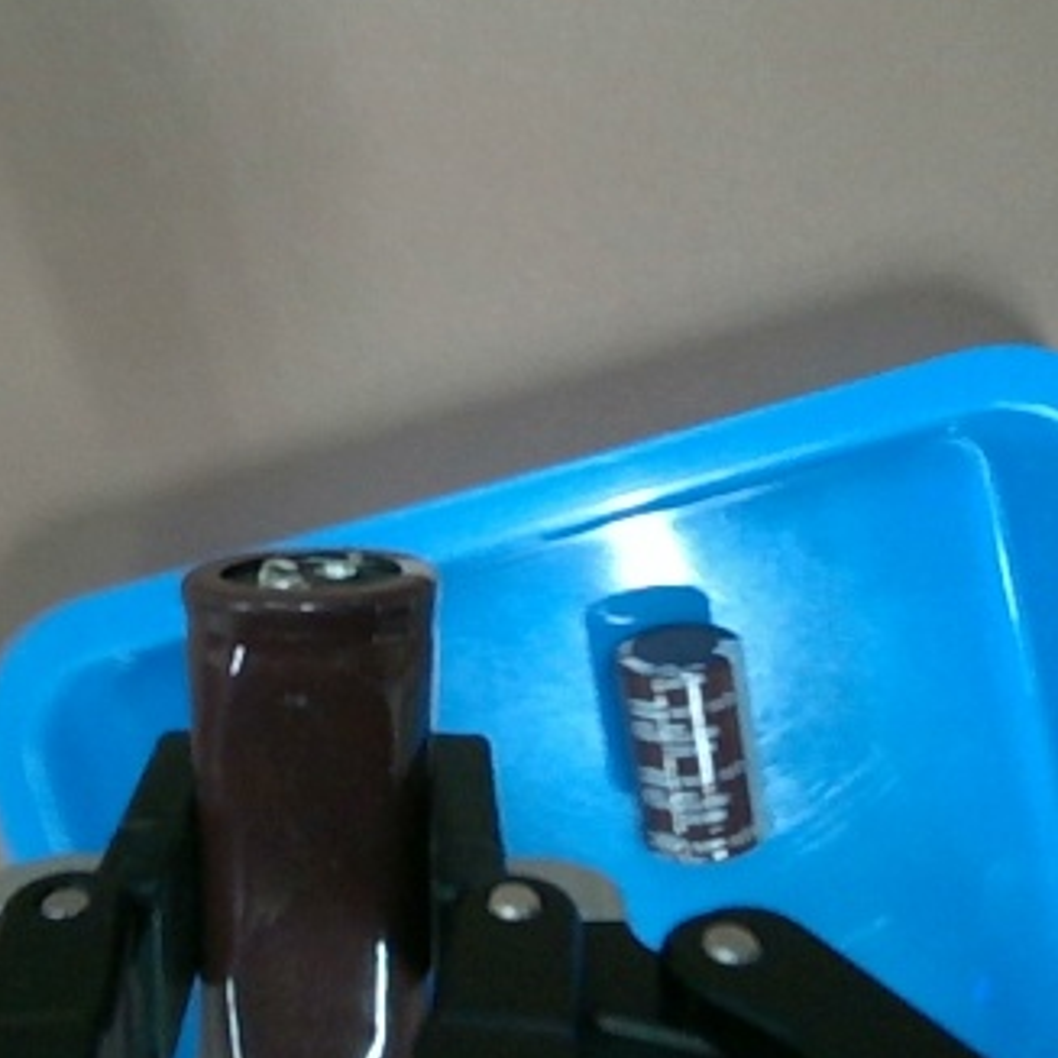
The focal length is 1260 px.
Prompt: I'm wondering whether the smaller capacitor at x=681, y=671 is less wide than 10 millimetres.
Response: No.

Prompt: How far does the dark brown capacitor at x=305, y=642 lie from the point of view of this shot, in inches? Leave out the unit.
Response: 5.3

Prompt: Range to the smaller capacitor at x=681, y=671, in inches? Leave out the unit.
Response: 10.6

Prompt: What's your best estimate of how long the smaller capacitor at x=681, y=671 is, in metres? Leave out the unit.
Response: 0.051

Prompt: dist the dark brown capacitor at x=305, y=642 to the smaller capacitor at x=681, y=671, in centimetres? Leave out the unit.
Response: 15.7

